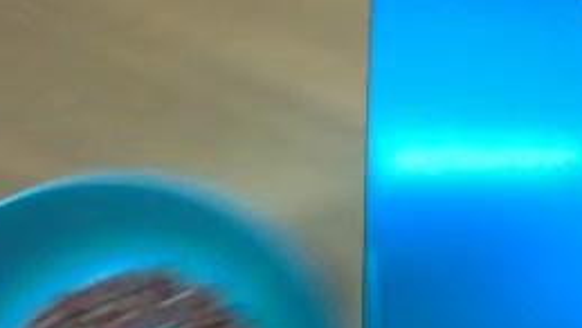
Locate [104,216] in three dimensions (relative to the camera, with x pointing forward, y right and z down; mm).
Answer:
(295, -71, 20)

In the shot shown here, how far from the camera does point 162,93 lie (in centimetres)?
39.6

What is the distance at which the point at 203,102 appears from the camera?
1.297 ft

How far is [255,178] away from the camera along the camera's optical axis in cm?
38.4

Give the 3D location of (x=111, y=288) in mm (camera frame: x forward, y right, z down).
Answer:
(321, -74, 52)

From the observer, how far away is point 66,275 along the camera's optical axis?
316 mm

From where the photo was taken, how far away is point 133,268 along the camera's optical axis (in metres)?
0.32

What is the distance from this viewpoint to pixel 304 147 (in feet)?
1.28

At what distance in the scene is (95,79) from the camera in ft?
1.30

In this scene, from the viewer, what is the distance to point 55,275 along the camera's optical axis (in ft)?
1.03

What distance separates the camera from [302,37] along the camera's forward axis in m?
0.41

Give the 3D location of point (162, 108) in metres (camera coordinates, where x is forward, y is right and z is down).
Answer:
(0.393, -0.065, -0.029)
